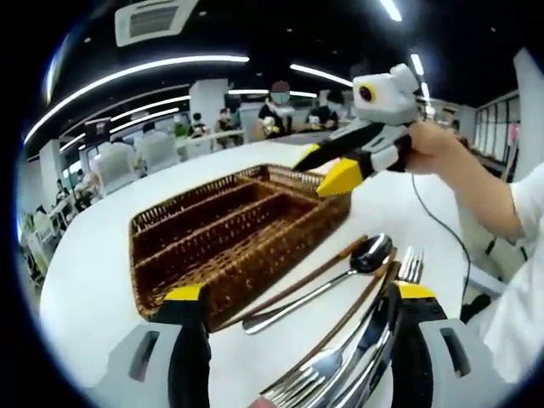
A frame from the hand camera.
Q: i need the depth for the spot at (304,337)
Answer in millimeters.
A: Maybe 130 mm.
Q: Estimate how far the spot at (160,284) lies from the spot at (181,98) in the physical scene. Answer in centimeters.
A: Somewhere around 465.5 cm.
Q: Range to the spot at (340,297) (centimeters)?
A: Looks like 16.5 cm.
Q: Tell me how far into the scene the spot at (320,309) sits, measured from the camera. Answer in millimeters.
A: Estimated at 155 mm.
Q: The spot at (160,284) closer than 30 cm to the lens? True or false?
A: true
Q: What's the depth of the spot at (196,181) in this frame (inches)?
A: 20.6 in from the camera.
